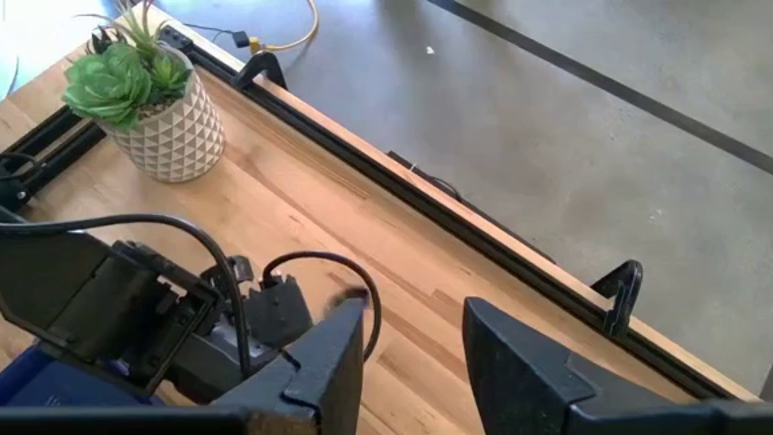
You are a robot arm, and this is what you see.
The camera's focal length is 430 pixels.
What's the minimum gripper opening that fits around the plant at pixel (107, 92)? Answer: about 9.7 centimeters
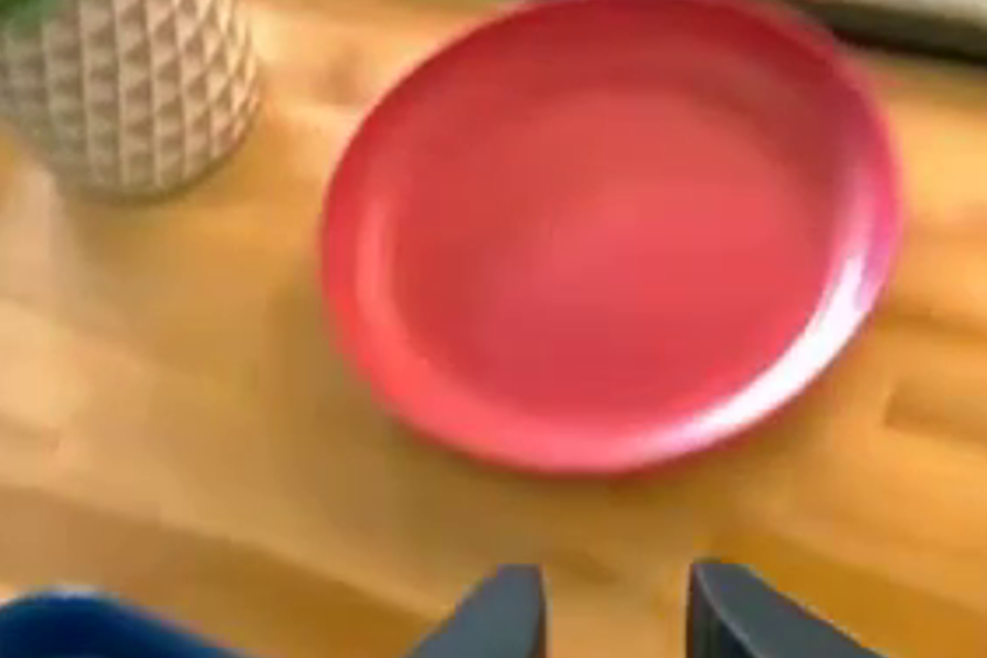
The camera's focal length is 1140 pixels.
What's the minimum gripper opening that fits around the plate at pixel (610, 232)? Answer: about 24.5 centimeters
